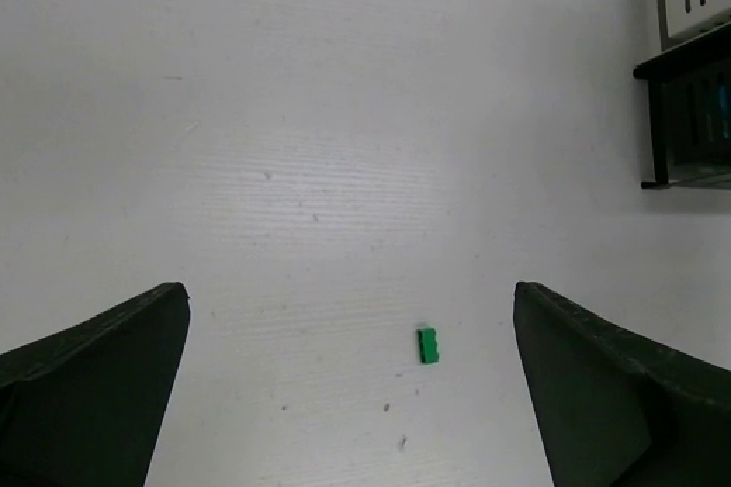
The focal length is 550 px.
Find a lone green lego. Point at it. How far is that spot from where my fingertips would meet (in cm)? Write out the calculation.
Where the fingertips would meet: at (346, 294), depth ≈ 14.9 cm
Lone green lego: at (428, 345), depth ≈ 38.1 cm
Forward = object depth − fingertip depth = 38.1 − 14.9 = 23.2 cm
Right of the fingertips ≈ 4.7 cm
Down from the fingertips ≈ 6.0 cm
Distance = √(forward² + right² + down²) = √(23.2² + 4.7² + 6.0²) = 24.4 cm
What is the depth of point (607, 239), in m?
0.456
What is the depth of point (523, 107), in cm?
43.5
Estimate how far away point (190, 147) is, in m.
0.337
